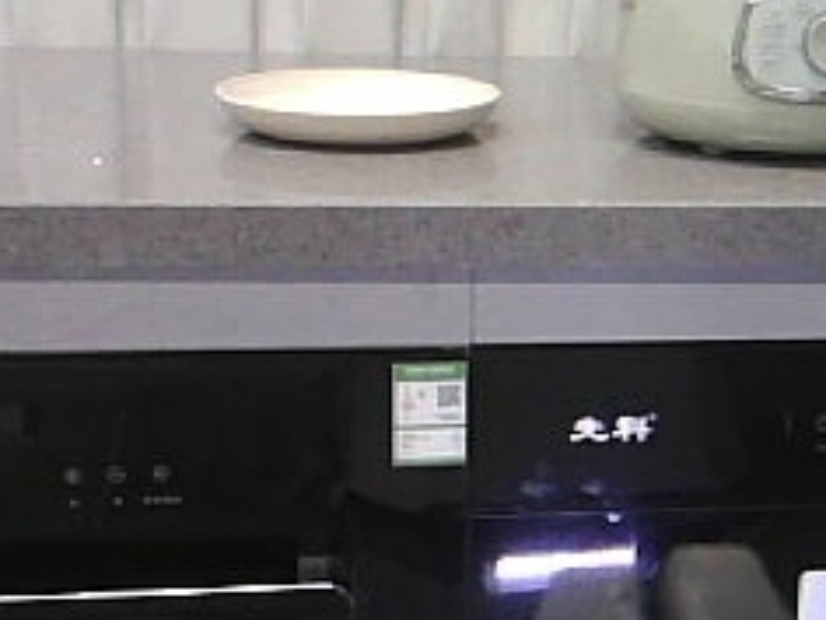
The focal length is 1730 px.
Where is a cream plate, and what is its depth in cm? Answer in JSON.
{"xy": [309, 106], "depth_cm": 113.4}
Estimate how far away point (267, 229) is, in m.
1.00
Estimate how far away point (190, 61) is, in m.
1.50
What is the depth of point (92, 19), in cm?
157.9
